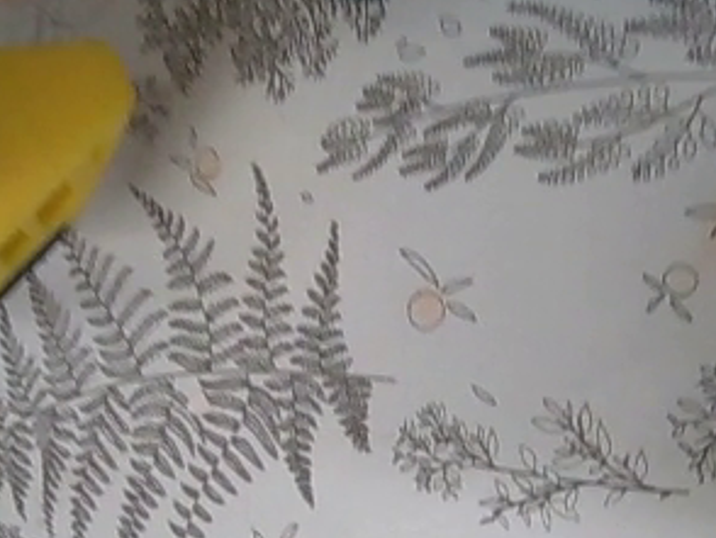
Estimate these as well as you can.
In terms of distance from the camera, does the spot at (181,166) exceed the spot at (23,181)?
yes
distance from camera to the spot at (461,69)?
19.3 centimeters
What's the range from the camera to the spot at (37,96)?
18.7 centimeters
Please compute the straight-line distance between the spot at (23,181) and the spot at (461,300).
8.8 centimeters
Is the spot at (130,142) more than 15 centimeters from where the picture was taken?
yes
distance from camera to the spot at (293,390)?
21.2 centimeters
